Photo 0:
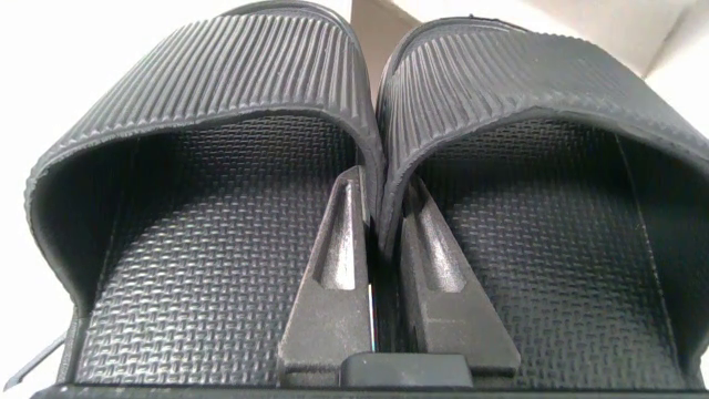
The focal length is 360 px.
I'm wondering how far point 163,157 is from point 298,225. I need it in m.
roughly 0.066 m
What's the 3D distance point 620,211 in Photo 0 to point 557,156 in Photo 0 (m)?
roughly 0.030 m
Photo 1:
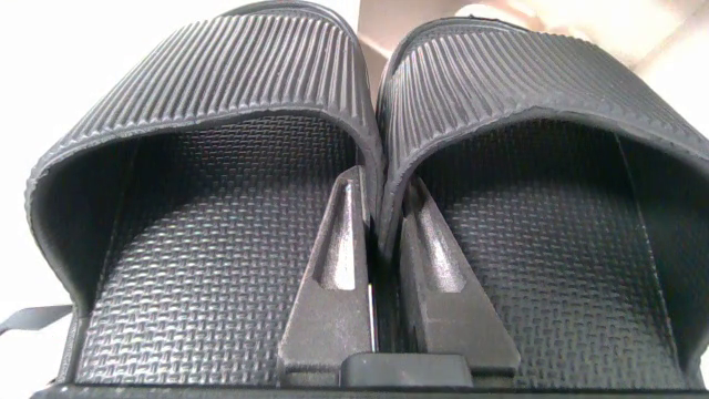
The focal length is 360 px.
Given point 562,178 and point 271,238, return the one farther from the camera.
point 562,178
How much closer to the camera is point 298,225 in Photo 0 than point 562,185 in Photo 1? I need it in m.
0.021 m
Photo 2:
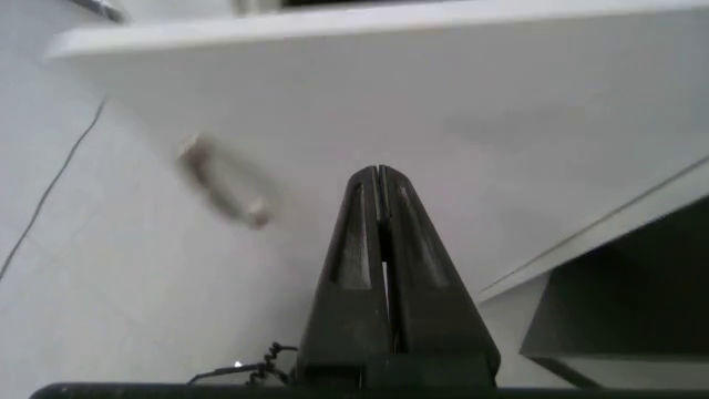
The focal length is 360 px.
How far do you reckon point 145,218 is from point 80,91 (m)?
roughly 0.644 m
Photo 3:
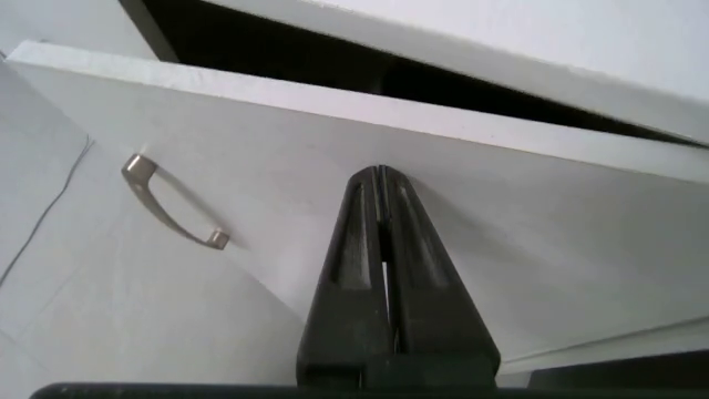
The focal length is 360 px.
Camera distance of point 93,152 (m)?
roughly 1.251 m
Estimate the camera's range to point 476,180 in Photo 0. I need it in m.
roughly 0.142 m
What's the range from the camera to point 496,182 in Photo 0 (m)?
roughly 0.141 m
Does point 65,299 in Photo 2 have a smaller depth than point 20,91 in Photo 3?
yes
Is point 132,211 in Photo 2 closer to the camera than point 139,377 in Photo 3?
no
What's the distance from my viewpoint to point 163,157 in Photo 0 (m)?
roughly 0.143 m
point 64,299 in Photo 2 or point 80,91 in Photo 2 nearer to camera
point 64,299 in Photo 2
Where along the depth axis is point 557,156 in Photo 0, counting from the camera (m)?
roughly 0.145 m
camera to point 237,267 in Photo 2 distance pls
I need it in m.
roughly 0.955 m
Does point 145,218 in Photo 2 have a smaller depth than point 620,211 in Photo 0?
no
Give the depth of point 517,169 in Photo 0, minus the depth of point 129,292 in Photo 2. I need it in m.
-0.819 m
